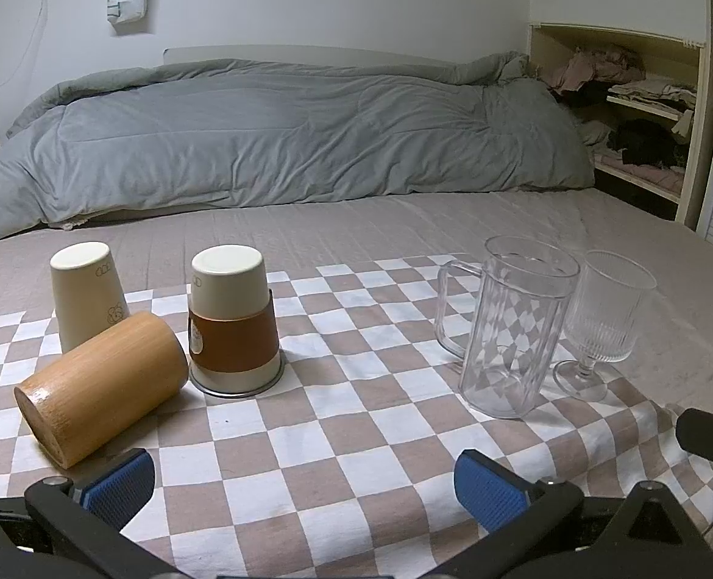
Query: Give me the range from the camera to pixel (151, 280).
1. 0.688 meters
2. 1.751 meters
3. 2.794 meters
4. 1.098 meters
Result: 1. 0.688 meters
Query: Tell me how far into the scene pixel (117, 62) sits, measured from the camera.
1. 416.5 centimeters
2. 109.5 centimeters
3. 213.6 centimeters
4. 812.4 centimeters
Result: 2. 109.5 centimeters
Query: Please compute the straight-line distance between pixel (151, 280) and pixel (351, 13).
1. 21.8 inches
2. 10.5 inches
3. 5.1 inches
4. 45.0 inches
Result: 4. 45.0 inches
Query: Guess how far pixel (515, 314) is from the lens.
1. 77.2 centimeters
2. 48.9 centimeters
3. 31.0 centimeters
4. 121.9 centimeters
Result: 3. 31.0 centimeters
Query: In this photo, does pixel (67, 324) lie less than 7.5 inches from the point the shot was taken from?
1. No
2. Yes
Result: 1. No
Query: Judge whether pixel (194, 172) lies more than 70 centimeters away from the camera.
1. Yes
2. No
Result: 1. Yes
